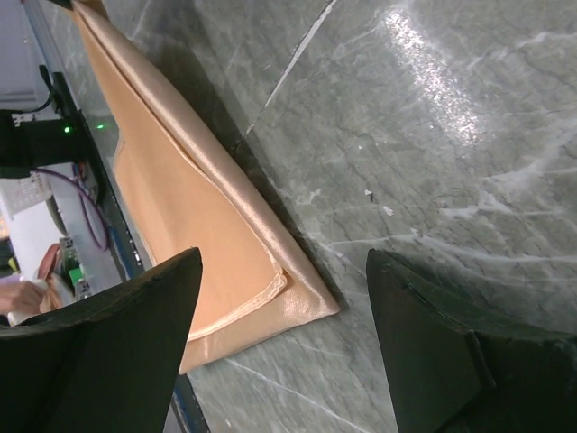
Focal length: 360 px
**How much further along its pointing direction must the tool tip go to reach the level of the shiny peach-orange satin napkin at (187, 194)?**
97 mm

**Give me the side offset to the shiny peach-orange satin napkin at (187, 194), measured from the fingertips.**
left 76 mm

